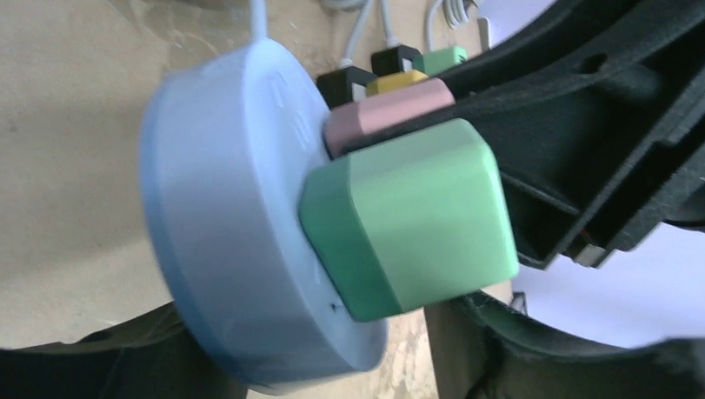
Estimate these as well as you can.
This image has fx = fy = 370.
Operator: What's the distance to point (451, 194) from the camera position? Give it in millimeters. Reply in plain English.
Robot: From where the picture was taken, point (451, 194) is about 79 millimeters away.
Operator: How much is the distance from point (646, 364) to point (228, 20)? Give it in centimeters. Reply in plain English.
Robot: From point (646, 364) to point (228, 20) it is 26.0 centimeters.
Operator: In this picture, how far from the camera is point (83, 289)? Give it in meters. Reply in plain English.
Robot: Relative to the camera, point (83, 289) sits at a depth of 0.168 meters.
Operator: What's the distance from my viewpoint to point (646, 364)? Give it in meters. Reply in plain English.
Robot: From the lens, point (646, 364) is about 0.036 meters away.
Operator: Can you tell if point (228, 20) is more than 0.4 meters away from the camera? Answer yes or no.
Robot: No
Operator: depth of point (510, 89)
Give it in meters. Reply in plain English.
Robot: Point (510, 89) has a depth from the camera of 0.108 meters.
